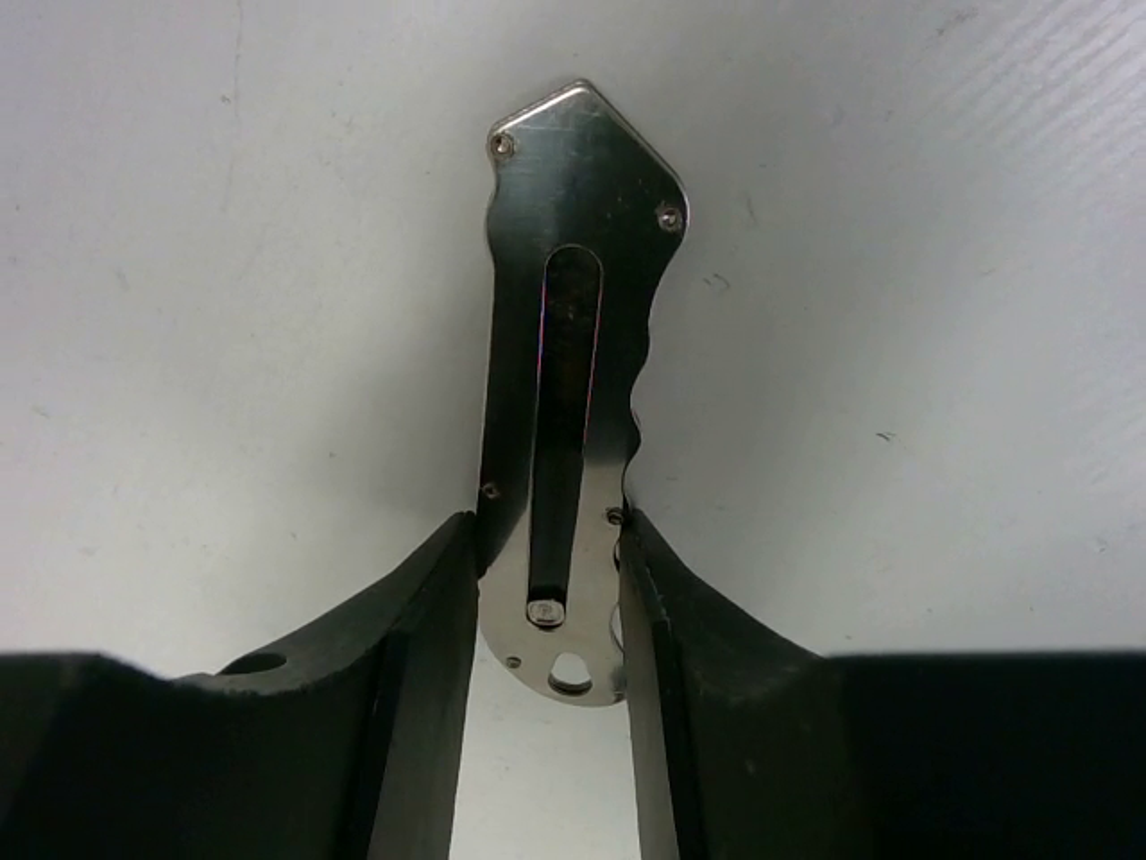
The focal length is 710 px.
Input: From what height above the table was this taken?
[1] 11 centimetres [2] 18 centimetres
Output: 1
